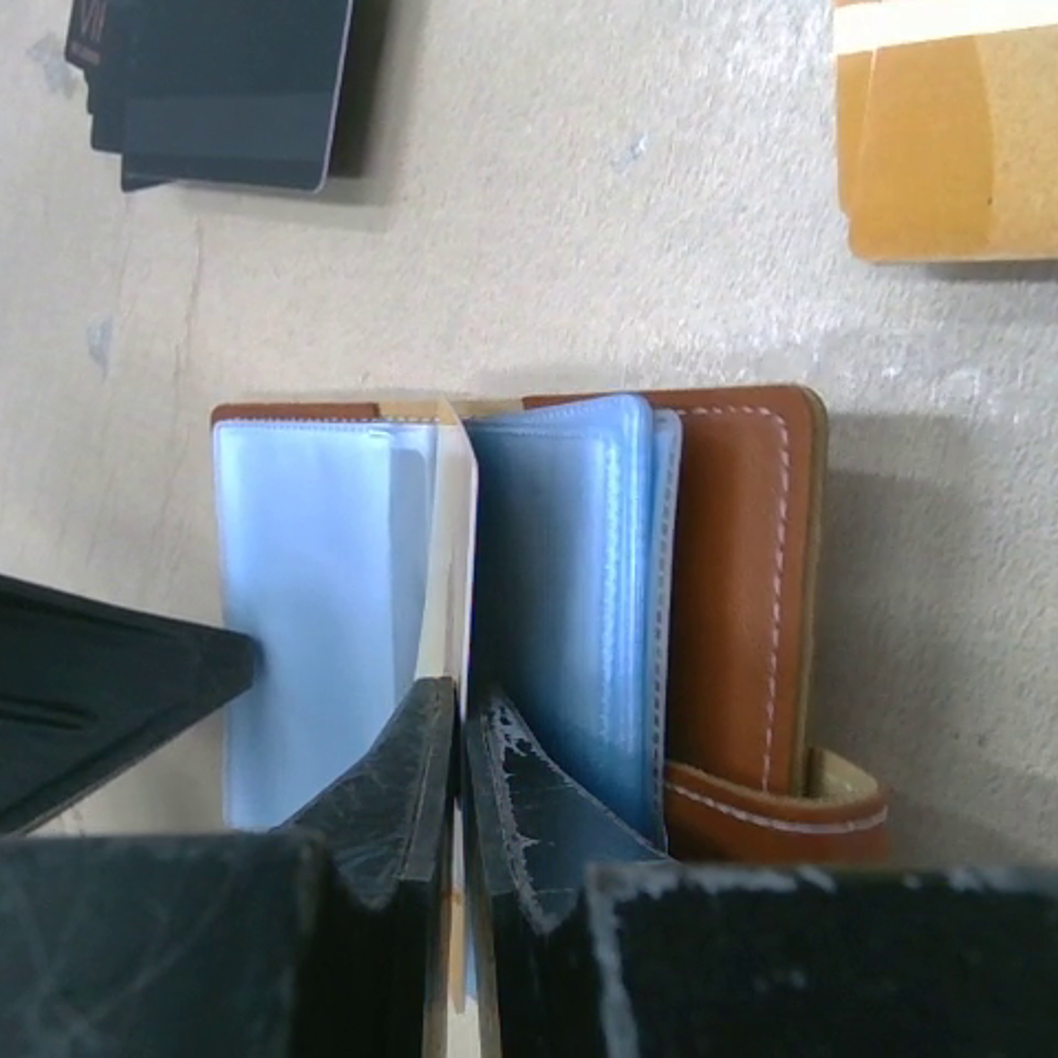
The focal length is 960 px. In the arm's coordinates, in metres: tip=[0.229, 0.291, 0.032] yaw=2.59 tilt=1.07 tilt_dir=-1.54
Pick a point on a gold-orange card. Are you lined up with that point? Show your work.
Gold-orange card: pixel (455, 552)
Spot straight below the gripper: (564, 695)
Gap right in the picture ≈ 0.005 m, ignoring height (the point only appears left of the landing spot because of the viewpoint)
Gap up in the picture ≈ 0.024 m
Picture right, in the arm's axes = (cos(yaw), sin(yaw)) = (cos(2.59), sin(2.59)) = (-0.852, 0.524)
Picture up, in the arm's axes = (-sin(yaw), cos(yaw)) = (-0.524, -0.852)
Move = gap right × picture right + gap up × picture up = 0.005 × (-0.852, 0.524) + 0.024 × (-0.524, -0.852) = (-0.017, -0.018) m
Goal = tip + move = (0.229, 0.291) + (-0.017, -0.018) = (0.212, 0.273) m
Length of the move = √((-0.017)² + (-0.018)²) = 0.025 m
Lined up (within 0.02 m)? 0.025 ≥ 0.02, so no
